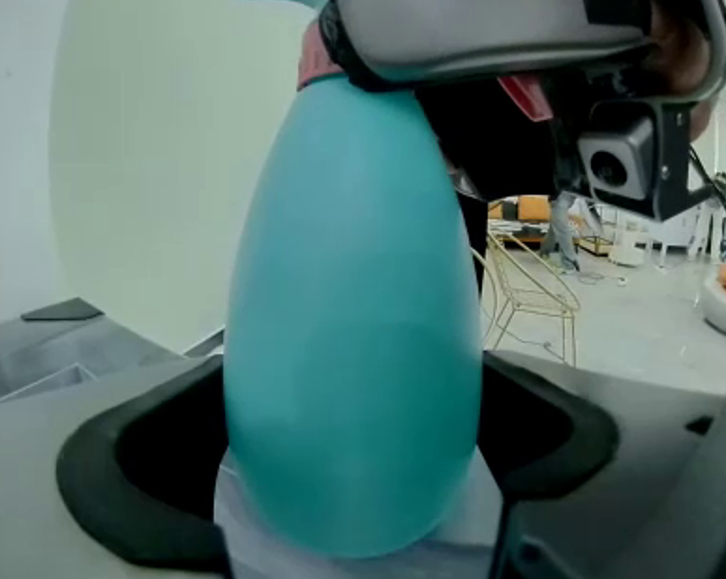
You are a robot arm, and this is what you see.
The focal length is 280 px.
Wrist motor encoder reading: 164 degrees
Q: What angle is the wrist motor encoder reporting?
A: The wrist motor encoder reports 164 degrees.
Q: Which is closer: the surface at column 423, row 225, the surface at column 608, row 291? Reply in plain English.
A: The surface at column 423, row 225 is nearer.
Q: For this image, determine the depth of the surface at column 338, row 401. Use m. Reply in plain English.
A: 0.074 m or so.
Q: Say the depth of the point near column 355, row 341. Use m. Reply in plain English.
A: Around 0.072 m.
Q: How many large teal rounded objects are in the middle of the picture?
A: There is one large teal rounded object.
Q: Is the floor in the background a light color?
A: Yes, it is.
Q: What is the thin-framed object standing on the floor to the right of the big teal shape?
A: A wire-frame chair
